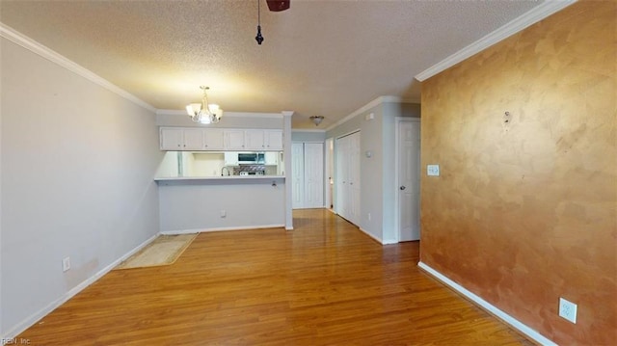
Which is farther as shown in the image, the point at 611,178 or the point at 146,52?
the point at 146,52

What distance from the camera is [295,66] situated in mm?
2490

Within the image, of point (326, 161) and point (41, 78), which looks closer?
point (41, 78)

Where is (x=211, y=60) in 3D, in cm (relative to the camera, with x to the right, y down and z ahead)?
(-97, -113, 232)

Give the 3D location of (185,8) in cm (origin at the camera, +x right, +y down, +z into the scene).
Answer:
(-82, -110, 156)

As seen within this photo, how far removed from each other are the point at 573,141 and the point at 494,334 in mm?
1497

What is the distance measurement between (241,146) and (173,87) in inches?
67.3

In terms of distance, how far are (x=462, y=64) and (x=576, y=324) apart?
219 cm

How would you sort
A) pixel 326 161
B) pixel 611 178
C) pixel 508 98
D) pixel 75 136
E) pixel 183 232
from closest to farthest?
pixel 611 178 → pixel 508 98 → pixel 75 136 → pixel 183 232 → pixel 326 161

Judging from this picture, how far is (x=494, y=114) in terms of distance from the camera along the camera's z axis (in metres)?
1.98

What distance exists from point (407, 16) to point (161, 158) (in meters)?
4.53

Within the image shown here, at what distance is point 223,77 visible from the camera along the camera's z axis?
277 centimetres

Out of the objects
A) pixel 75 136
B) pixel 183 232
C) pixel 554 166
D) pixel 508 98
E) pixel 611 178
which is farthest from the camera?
pixel 183 232

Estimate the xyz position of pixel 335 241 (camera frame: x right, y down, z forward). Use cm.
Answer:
(47, 117, 397)

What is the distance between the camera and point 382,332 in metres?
1.82

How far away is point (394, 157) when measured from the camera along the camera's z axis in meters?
3.74

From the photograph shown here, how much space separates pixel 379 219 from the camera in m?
3.88

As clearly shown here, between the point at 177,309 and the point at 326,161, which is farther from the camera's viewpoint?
the point at 326,161

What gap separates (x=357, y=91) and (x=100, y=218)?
11.9 ft

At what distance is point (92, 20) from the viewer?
1.68 meters

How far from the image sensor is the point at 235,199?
475 centimetres

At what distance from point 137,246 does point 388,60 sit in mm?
4300

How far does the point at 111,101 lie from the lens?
3.00 meters
